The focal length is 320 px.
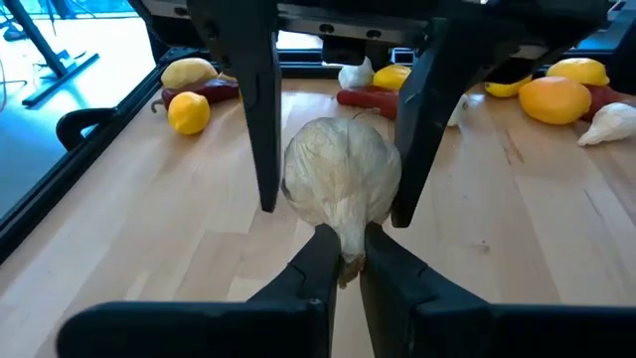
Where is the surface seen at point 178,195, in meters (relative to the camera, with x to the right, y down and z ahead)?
(-0.165, 0.015, 0.372)

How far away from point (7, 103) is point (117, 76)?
0.729m

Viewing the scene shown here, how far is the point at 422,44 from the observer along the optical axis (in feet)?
0.437

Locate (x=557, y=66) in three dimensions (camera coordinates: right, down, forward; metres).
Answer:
(0.330, -0.162, 0.443)

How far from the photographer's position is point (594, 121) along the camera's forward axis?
0.390 metres

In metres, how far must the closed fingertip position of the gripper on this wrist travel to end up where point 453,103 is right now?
0.064

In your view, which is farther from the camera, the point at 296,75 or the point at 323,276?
the point at 296,75

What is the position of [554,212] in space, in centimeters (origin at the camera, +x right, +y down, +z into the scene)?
(23.7, 3.0, 32.4)

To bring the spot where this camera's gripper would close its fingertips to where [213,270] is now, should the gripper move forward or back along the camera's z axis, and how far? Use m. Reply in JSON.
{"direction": "forward", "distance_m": 0.194}

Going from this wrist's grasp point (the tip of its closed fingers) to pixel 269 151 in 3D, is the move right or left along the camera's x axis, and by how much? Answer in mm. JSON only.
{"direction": "left", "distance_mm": 29}

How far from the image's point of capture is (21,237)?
336 mm

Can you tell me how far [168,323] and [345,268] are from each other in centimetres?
6.5

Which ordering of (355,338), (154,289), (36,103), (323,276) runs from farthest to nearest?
(36,103) > (154,289) > (355,338) > (323,276)

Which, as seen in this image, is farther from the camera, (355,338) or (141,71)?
(141,71)

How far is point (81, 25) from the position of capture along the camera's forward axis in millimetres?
3188

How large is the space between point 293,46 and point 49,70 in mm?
2959

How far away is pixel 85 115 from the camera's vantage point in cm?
44.0

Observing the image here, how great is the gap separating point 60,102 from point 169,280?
266.4 cm

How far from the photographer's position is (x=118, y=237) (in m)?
0.336

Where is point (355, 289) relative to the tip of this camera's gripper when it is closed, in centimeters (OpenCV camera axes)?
(2.0, 7.5, 17.2)

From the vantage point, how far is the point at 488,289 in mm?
274

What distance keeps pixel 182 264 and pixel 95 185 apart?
18.0 centimetres

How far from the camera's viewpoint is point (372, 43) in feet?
0.448

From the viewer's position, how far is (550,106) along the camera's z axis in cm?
39.9

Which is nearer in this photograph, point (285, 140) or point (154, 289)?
point (154, 289)

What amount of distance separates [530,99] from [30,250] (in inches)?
23.96

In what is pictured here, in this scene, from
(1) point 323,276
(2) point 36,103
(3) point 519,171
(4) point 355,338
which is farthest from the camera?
(2) point 36,103
